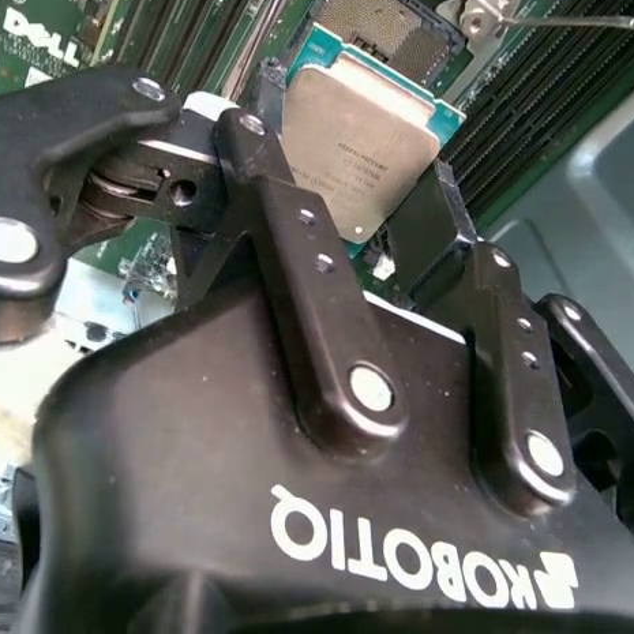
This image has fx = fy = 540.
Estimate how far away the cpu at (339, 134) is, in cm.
16.1
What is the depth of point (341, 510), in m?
0.067
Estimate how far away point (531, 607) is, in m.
0.070
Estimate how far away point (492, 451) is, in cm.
8.2
